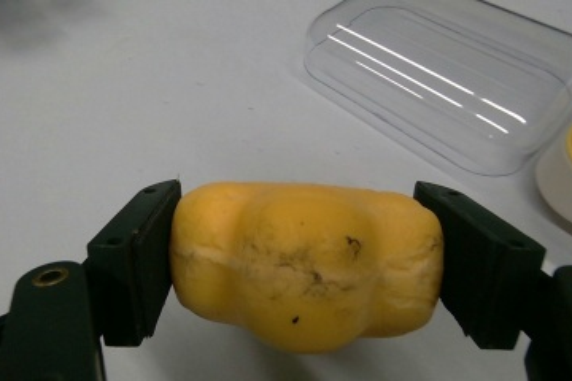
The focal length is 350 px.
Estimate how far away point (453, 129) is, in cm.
17.4
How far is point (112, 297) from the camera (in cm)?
6.7
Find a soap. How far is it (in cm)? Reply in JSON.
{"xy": [305, 275], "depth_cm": 6.2}
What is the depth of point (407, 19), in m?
0.225
